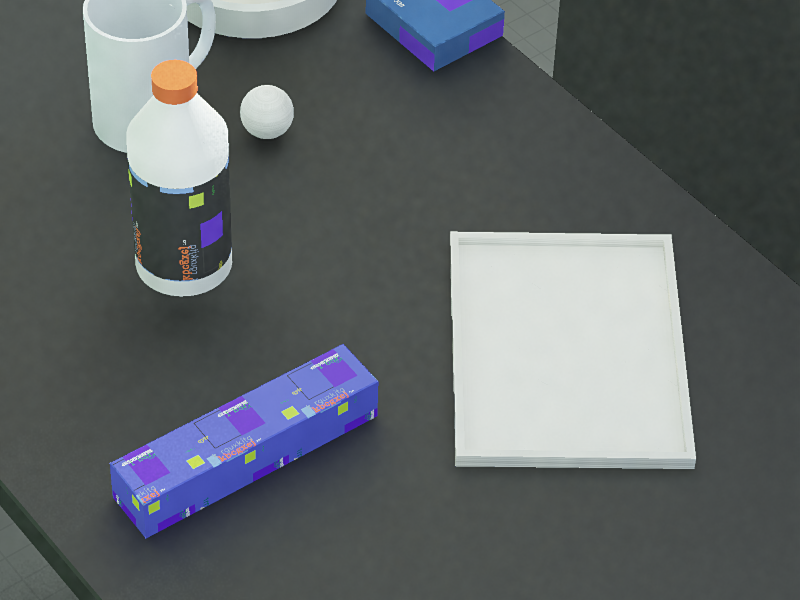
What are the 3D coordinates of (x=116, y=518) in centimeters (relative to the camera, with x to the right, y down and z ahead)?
(-18.4, 14.1, 162.6)

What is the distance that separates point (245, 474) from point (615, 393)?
26.1cm

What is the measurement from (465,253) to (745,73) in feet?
1.997

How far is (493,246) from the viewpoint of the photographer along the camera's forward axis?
1.797 m

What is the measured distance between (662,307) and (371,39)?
0.349 metres

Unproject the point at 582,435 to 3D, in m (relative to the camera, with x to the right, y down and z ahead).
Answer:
(0.122, 0.091, 1.680)

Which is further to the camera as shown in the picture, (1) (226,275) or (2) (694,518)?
(1) (226,275)

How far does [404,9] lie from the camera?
6.352 feet

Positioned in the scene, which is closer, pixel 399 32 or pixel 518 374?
pixel 518 374

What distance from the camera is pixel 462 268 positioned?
178.2 cm

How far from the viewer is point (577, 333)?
1742 mm

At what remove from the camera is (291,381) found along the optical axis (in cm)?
166.1

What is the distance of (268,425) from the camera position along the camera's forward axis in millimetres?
1634

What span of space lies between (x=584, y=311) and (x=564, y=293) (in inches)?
0.85

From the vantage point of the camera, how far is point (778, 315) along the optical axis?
176.3 cm

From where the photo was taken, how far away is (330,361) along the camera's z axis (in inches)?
65.89

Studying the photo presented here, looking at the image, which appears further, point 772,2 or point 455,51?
point 772,2
